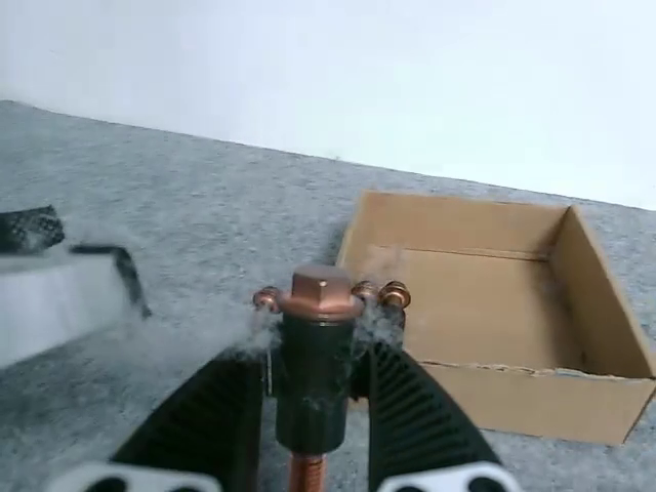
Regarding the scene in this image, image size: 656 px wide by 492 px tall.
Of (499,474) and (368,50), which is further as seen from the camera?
(368,50)

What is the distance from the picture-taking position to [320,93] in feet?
1.563

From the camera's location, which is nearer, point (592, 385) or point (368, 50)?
point (592, 385)

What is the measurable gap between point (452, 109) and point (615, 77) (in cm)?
13.4

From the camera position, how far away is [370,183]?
46.3 cm

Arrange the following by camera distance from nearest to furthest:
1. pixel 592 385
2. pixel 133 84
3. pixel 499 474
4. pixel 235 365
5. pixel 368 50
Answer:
1. pixel 499 474
2. pixel 235 365
3. pixel 592 385
4. pixel 368 50
5. pixel 133 84

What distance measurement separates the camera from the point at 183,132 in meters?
0.565

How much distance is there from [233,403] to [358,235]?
9.06 inches

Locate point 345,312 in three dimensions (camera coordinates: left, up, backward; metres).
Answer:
(-0.001, -0.015, -0.103)

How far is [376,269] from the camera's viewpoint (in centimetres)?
34.4

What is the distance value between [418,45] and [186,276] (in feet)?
0.938

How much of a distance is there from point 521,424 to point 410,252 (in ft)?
0.523

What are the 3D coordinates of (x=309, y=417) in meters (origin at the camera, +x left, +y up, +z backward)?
(0.007, -0.039, -0.106)

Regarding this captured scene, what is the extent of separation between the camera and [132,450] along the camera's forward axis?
0.240 feet

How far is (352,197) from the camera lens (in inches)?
17.35

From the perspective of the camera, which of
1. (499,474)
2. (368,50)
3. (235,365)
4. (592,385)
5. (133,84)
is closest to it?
(499,474)

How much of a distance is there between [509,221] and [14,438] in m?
0.325

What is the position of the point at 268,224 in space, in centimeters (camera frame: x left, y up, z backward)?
(6.2, 1.8, -39.8)

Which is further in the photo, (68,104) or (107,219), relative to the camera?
(68,104)

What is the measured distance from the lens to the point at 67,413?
0.240 metres

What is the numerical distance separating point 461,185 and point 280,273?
0.222 metres

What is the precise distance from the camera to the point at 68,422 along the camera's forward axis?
23.6 cm

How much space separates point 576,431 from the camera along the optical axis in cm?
22.5
